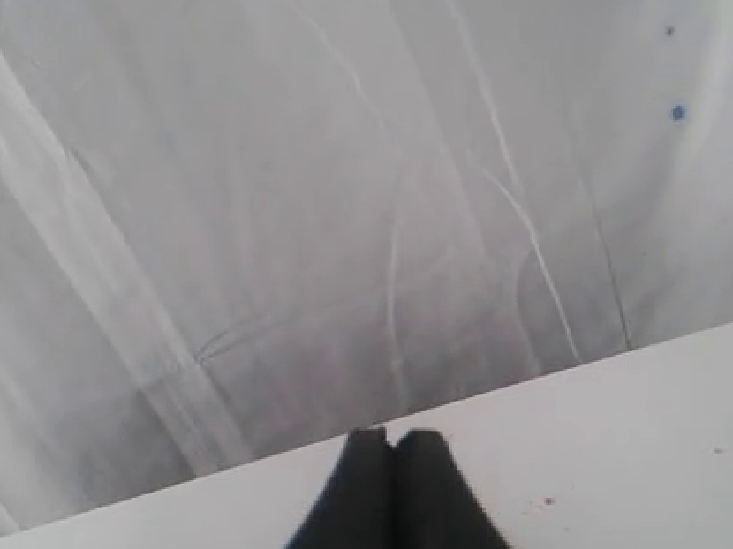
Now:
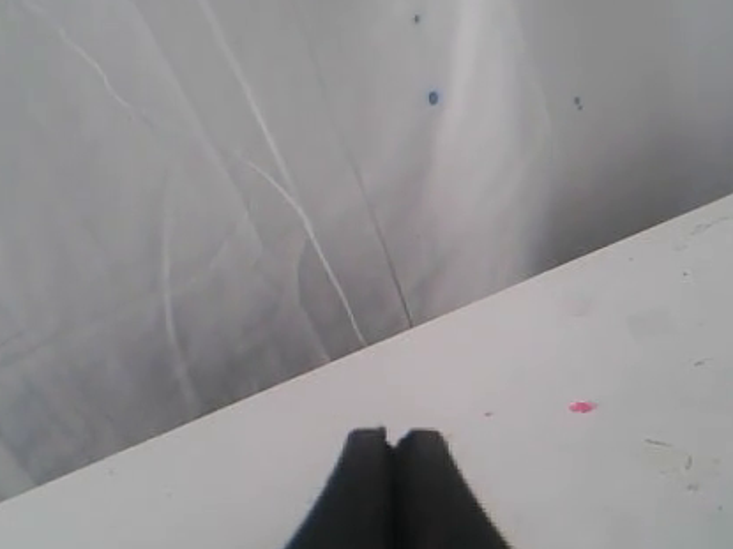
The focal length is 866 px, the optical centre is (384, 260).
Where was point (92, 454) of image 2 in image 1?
[307, 434]
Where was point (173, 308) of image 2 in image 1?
[395, 304]
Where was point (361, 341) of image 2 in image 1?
[575, 356]
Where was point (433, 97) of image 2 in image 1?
[678, 113]
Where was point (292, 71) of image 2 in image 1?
[534, 81]
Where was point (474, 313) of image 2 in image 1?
[704, 341]
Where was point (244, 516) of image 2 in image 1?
hidden
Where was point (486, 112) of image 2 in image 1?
out of view
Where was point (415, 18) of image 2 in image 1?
[668, 31]
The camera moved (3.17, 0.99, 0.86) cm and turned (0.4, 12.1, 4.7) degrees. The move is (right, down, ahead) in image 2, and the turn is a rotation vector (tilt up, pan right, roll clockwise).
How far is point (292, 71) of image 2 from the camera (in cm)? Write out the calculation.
In image 1: (534, 81)
Lens distortion: small
Without the rotation = (534, 81) rotated by (-0.4, -12.1, -4.7) degrees = (335, 85)
Shift in x = 335 − 292 = 43 px
Pixels from centre = 335 − 384 = -49 px
Depth = (focal length × move right − pixels from centre × move ahead) / shift = (866 × 3.17 − (-49) × 0.86) / 43 = (2745.22 − (-42.14)) / 43 = 2787.36 / 43 = 64.8 cm
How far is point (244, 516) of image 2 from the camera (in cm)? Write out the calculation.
In image 1: hidden, so can't triangulate
Estimated depth ≈ 57.3 cm
